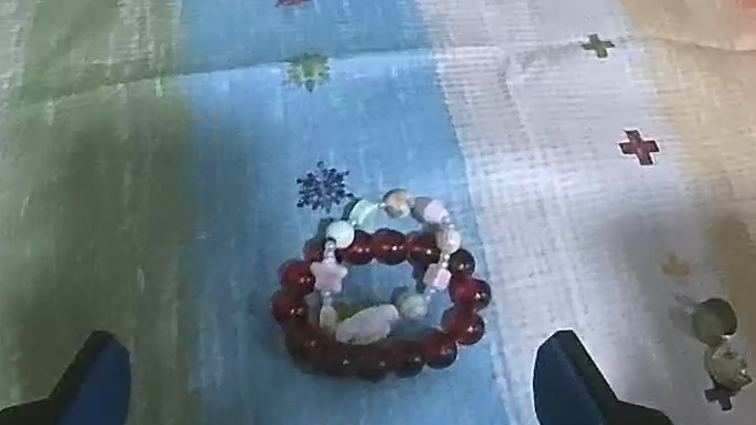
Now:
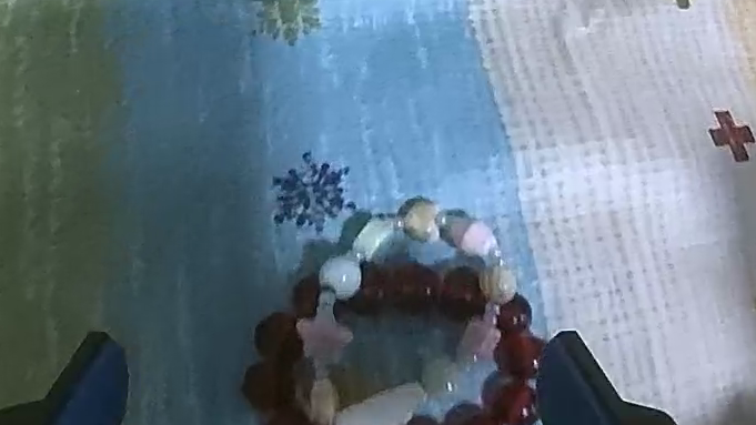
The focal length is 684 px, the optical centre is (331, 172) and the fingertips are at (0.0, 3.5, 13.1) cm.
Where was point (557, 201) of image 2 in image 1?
[497, 192]
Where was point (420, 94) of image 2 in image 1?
[400, 122]
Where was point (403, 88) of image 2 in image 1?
[388, 118]
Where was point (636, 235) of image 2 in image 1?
[558, 215]
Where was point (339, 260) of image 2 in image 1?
[339, 224]
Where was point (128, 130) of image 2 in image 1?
[197, 146]
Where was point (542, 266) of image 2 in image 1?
[485, 236]
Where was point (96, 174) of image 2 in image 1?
[174, 175]
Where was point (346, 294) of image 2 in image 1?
[343, 245]
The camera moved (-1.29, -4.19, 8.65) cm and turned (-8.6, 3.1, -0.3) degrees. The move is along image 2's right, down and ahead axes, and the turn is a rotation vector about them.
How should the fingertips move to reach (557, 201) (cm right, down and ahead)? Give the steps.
Match in image 1: (497, 192)
Lens distortion: small
Without the rotation = (497, 192) rotated by (8.6, -3.1, 0.3) degrees = (459, 90)
Disparity in y = 90 - 201 = -111 px
Pixels from centre = 90 - 172 = -82 px
Depth = (focal length * move down - pixels from centre * move ahead) / disparity = (684 * (-4.19) - (-82) * 8.65) / (-111) = (-2865.96 - (-709.3)) / (-111) = -2156.66 / (-111) = 19.4 cm
Right of the camera ~ 6.7 cm
Down from the camera ~ 0.9 cm
Offset = (right, down, depth) - fingertips = (6.7, 0.9, 19.4) - (0.0, 3.5, 13.1) = (6.7, -2.6, 6.3) cm
Between the fingers? no
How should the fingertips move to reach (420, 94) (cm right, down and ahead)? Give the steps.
Match in image 1: (400, 122)
Lens distortion: small
Without the rotation = (400, 122) rotated by (8.6, -3.1, 0.3) degrees = (364, 18)
Disparity in y = 18 - 94 = -76 px
Pixels from centre = 18 - 172 = -154 px
Depth = (focal length * move down - pixels from centre * move ahead) / disparity = (684 * (-4.19) - (-154) * 8.65) / (-76) = (-2865.96 - (-1332.1)) / (-76) = -1533.86 / (-76) = 20.2 cm
Right of the camera = (x - centre x) * depth / focal length = (420 - 331) * 20.2 / 684 = 2.6 cm
Down from the camera = (y - centre y) * depth / focal length = (94 - 172) * 20.2 / 684 = -2.3 cm
Offset = (right, down, depth) - fingertips = (2.6, -2.3, 20.2) - (0.0, 3.5, 13.1) = (2.6, -5.8, 7.1) cm
Between the fingers? no
